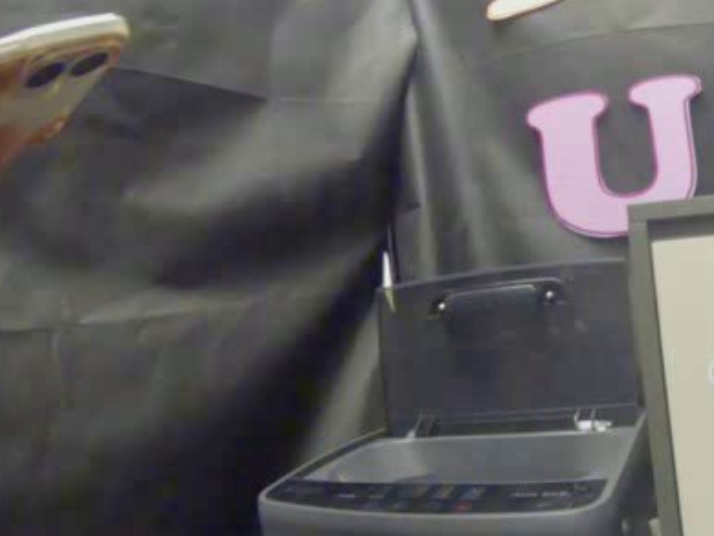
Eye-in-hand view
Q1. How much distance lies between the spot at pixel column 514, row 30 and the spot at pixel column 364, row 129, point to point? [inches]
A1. Roughly 13.9 inches.

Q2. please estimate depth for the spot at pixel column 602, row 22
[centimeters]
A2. Roughly 95.5 centimeters.

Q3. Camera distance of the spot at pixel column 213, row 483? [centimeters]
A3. Roughly 74.7 centimeters.

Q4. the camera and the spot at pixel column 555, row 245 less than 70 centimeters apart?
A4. Nope.

